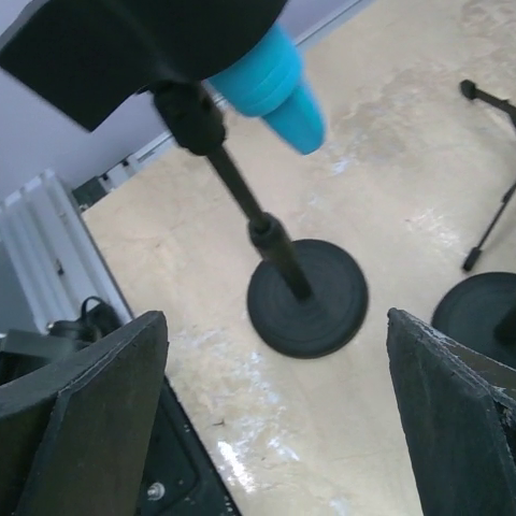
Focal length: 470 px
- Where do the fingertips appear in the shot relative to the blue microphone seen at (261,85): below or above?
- below
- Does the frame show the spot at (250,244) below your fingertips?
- no
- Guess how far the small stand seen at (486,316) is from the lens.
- 0.370 m
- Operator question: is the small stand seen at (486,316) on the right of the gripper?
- yes
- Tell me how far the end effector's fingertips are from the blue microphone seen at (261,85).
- 0.088 m
